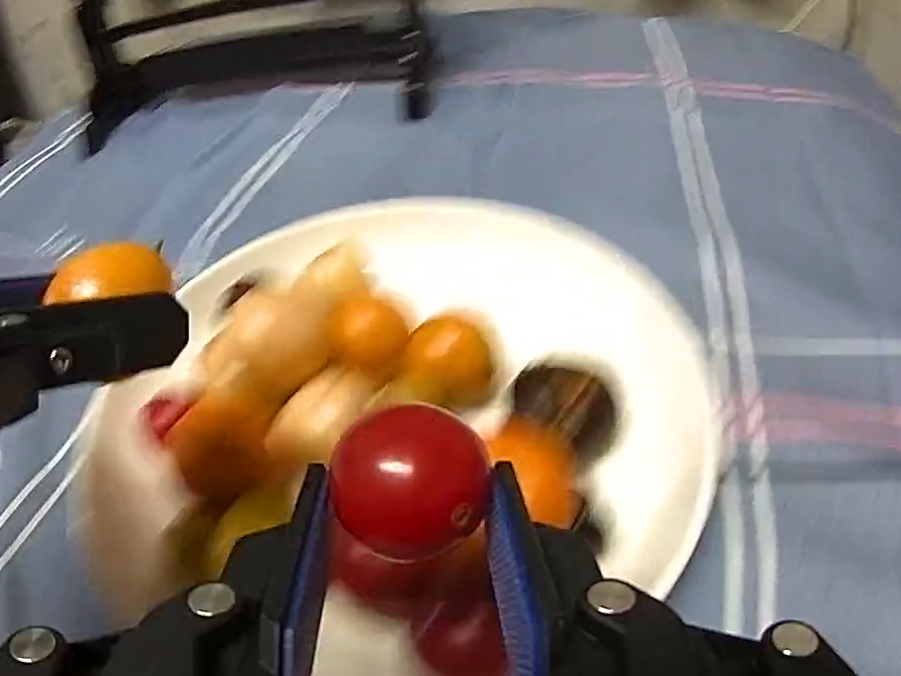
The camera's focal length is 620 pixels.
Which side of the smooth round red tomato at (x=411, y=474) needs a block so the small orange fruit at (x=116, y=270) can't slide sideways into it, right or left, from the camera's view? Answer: Left.
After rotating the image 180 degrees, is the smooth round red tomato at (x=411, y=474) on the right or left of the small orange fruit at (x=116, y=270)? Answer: Left.
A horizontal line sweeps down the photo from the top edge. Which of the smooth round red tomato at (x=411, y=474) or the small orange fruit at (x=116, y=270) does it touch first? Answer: The small orange fruit.
